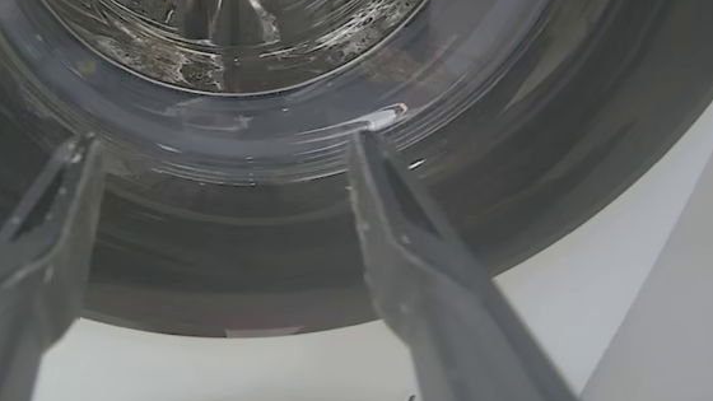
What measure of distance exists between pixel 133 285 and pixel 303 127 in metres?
0.140

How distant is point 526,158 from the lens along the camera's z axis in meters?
0.367

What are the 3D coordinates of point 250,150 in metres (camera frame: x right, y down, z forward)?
(-0.064, -0.029, 0.374)

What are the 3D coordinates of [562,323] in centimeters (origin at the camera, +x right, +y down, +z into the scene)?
(15.4, 9.3, 53.4)

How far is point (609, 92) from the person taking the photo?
351 millimetres

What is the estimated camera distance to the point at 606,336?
562 mm

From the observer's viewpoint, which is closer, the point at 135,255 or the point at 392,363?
the point at 135,255

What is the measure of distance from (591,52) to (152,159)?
0.244m

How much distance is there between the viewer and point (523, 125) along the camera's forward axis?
361mm

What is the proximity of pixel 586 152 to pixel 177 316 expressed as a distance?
0.252m

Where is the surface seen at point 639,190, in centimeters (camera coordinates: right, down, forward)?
(18.4, -0.9, 45.6)

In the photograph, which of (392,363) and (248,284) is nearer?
(248,284)

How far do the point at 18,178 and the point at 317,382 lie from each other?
293 millimetres

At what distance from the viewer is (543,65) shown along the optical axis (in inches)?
13.83

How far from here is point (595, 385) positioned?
72.8 centimetres

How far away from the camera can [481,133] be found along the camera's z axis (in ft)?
1.200

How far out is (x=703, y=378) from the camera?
2.496 feet

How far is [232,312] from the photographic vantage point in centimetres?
39.0

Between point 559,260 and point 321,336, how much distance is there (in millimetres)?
177

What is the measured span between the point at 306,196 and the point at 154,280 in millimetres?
102

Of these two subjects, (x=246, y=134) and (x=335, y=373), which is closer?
(x=246, y=134)
